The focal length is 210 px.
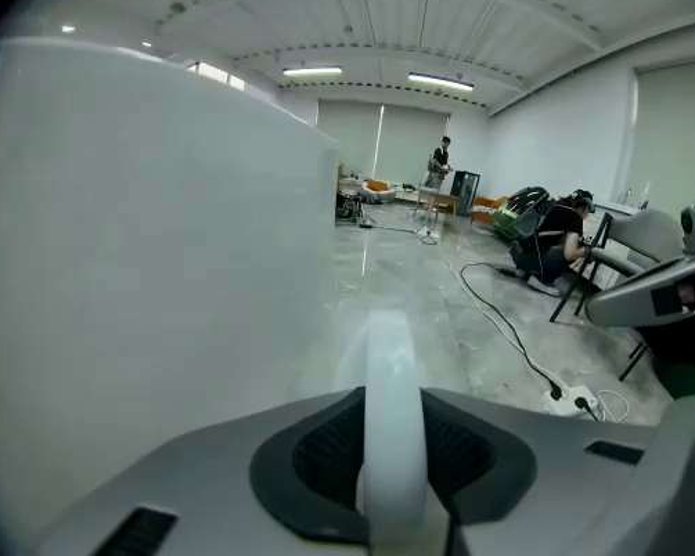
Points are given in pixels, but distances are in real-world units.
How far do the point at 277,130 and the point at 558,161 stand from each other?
11.371 ft

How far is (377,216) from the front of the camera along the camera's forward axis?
274.7cm

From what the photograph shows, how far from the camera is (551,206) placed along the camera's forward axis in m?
0.90

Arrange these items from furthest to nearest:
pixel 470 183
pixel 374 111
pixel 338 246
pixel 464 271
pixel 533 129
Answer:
pixel 374 111
pixel 470 183
pixel 533 129
pixel 338 246
pixel 464 271

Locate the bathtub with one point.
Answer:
[121, 255]

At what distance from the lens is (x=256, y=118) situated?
192mm

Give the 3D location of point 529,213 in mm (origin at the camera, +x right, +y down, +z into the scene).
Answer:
(1080, -413, 950)

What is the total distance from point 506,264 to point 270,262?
185.5 centimetres

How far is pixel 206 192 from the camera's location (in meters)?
0.16

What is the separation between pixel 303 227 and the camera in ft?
1.28

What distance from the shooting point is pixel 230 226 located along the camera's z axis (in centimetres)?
20.1

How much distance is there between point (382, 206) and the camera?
12.286ft

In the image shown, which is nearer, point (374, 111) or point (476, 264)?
point (476, 264)

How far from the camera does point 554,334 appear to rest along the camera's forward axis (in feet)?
2.16

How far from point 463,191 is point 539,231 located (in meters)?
3.59

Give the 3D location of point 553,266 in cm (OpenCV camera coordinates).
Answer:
(132.2, -9.6, 96.8)

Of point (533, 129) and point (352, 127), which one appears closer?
point (533, 129)

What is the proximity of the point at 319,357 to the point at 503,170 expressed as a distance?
4.70 metres
